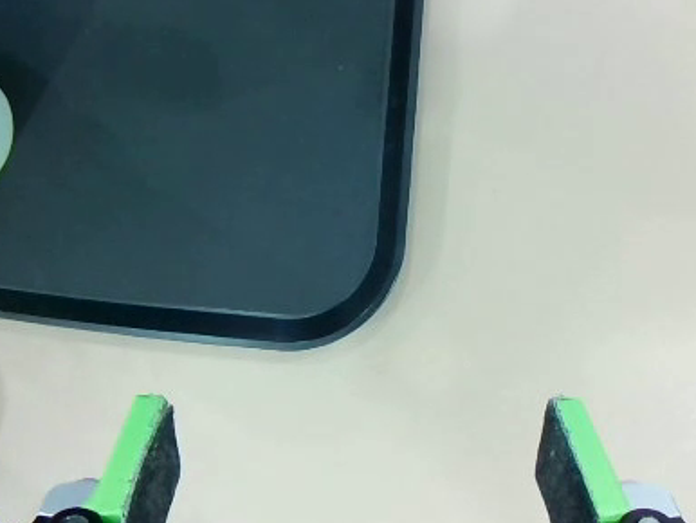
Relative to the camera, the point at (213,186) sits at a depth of 33.4 cm.
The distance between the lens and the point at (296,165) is 33.2 cm.
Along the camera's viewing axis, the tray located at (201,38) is 32.2 cm out.
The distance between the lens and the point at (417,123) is 33.1 cm.
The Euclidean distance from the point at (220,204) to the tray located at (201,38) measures 8.8 cm.
